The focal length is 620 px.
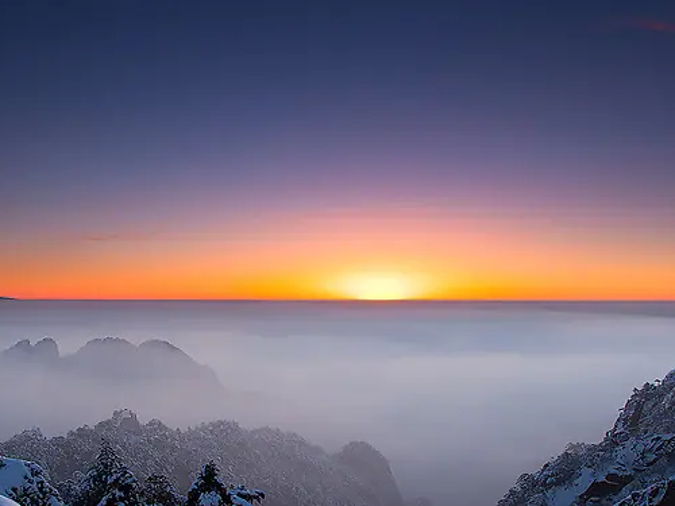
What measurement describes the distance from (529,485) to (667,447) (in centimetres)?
899

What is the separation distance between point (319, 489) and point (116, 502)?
61137 mm

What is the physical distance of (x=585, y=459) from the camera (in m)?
38.4

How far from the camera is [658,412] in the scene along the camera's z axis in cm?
4022

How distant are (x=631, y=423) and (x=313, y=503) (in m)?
39.2

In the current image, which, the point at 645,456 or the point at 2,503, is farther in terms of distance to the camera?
the point at 645,456

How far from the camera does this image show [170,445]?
7200 centimetres

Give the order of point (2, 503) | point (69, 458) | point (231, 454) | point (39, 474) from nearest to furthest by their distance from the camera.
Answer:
point (2, 503) < point (39, 474) < point (69, 458) < point (231, 454)

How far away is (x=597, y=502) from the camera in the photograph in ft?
112

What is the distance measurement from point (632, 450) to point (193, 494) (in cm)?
2665

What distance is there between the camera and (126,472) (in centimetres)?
2158

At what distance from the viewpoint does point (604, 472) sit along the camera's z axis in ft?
115

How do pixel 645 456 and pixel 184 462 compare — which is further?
pixel 184 462

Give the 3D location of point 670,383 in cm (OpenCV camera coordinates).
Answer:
(2221, 875, 4263)

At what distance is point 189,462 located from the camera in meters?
69.8

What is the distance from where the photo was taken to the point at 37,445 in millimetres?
60985

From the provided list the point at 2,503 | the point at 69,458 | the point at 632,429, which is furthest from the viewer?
the point at 69,458

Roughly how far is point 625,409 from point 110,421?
59804mm

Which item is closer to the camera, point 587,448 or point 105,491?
point 105,491

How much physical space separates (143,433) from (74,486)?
41.6 meters

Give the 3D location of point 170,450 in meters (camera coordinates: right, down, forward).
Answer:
(-19.49, 22.87, 71.07)

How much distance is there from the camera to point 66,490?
117 feet

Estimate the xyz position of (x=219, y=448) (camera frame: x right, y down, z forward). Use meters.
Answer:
(-14.72, 24.15, 75.88)
